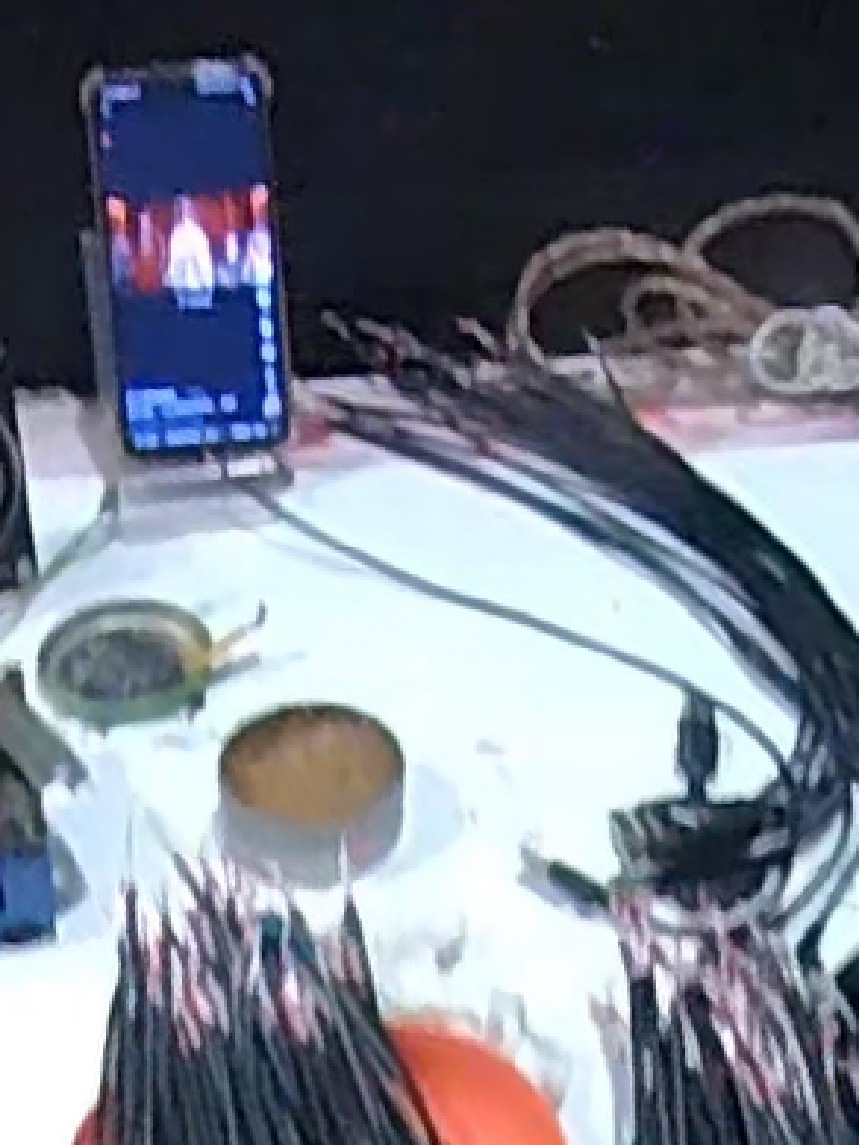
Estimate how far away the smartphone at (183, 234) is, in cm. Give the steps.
Edge pixels: (170, 62), (195, 463)
True span parallel to the image plane ≈ 17.4 cm
Span in the image = √((195 - 170)² + (463 - 62)²) = 402 px
Focal length ≈ 1780 px
Distance from the camera = focal length · true span / span in the image = 1780 · 17.4 / 402 = 77.0 cm
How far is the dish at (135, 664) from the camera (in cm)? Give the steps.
Edge pixels: (37, 666), (212, 666)
True span parallel to the image plane ≈ 6.9 cm
Span in the image = 212 - 37 = 175 px
Distance from the camera = focal length · true span / span in the image = 1780 · 6.9 / 175 = 70.2 cm
